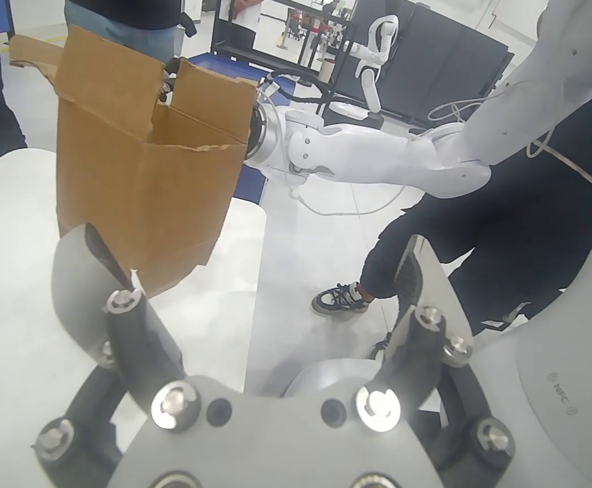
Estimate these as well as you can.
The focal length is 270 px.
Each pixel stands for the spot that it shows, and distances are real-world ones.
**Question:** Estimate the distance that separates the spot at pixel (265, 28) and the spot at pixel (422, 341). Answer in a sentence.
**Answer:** A straight line from the spot at pixel (265, 28) to the spot at pixel (422, 341) would be 5.863 meters long.

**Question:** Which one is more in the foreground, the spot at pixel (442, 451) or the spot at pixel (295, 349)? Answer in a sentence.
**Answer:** Comparing how far the spot at pixel (442, 451) and the spot at pixel (295, 349) are from the camera, the nearer is the spot at pixel (442, 451).

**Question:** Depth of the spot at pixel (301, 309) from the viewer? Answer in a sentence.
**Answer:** The spot at pixel (301, 309) is at a depth of 1.344 meters.

